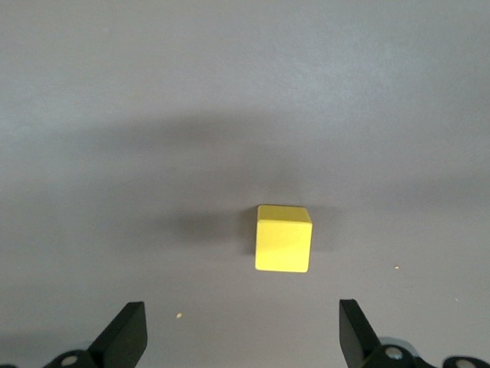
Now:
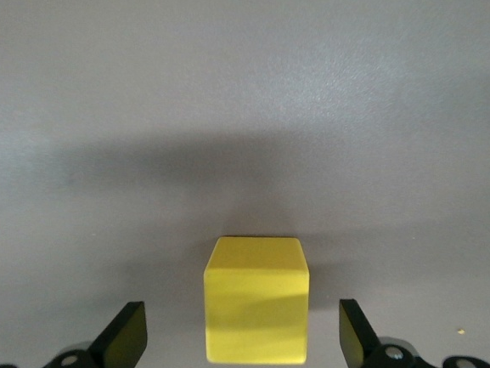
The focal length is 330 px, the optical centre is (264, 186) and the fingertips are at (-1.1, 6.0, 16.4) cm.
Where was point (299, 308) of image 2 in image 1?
[307, 241]
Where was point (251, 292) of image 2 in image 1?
[281, 232]
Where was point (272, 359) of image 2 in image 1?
[288, 269]
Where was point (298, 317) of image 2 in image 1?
[306, 245]
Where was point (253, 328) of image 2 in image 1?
[281, 251]
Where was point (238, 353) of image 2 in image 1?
[271, 265]
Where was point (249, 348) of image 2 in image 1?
[277, 262]
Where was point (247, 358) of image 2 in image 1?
[275, 267]
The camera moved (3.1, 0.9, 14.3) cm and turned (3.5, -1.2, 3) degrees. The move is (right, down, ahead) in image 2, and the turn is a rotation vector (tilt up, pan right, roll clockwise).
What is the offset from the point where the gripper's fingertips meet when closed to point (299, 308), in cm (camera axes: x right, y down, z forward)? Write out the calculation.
Same point in image 1: (307, 241)
Lens distortion: small
Without the rotation = (307, 241) rotated by (-3.5, 1.2, -3) degrees = (318, 260)
Parallax in y = 260 - 308 = -48 px
Pixels from centre = 260 - 186 = 74 px
Depth = (focal length * move down - pixels from centre * move ahead) / parallax = (330 * 0.9 - 74 * 14.3) / (-48) = (297 - 1058.2) / (-48) = -761.2 / (-48) = 15.9 cm
Right of the camera = (x - centre x) * depth / focal length = (299 - 264) * 15.9 / 330 = 1.7 cm
Down from the camera = (y - centre y) * depth / focal length = (308 - 186) * 15.9 / 330 = 5.9 cm
From the fingertips = (right, down, depth) - fingertips = (1.7, 5.9, 15.9) - (-1.1, 6.0, 16.4) = (2.8, -0.1, -0.5) cm
Between the fingers? maybe
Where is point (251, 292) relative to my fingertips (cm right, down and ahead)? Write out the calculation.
Same point in image 1: (281, 232)
Lens distortion: small
Without the rotation = (281, 232) rotated by (-3.5, 1.2, -3) degrees = (291, 252)
Parallax in x = 291 - 251 = 40 px
Pixels from centre = 291 - 264 = 27 px
Depth = (focal length * move right - pixels from centre * move ahead) / parallax = (330 * 3.1 - 27 * 14.3) / 40 = (1023 - 386.1) / 40 = 636.9 / 40 = 15.9 cm
Right of the camera = (x - centre x) * depth / focal length = (251 - 264) * 15.9 / 330 = -0.6 cm
Down from the camera = (y - centre y) * depth / focal length = (292 - 186) * 15.9 / 330 = 5.1 cm
From the fingertips = (right, down, depth) - fingertips = (-0.6, 5.1, 15.9) - (-1.1, 6.0, 16.4) = (0.5, -0.9, -0.5) cm
Between the fingers? yes
